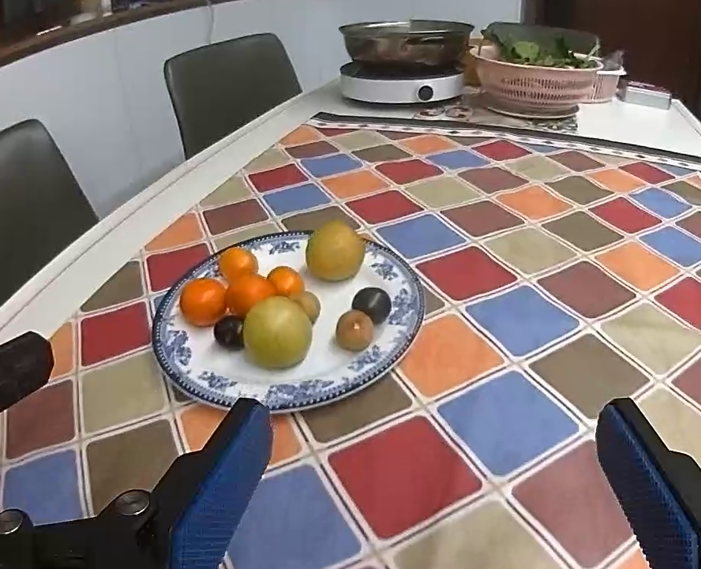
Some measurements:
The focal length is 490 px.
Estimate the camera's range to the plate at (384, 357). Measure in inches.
12.9 inches
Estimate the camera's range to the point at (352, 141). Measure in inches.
28.6 inches
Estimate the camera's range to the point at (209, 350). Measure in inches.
14.1 inches
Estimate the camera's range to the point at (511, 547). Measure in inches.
8.6 inches
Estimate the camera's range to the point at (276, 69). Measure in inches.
43.2 inches
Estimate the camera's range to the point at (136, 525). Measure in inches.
2.9 inches
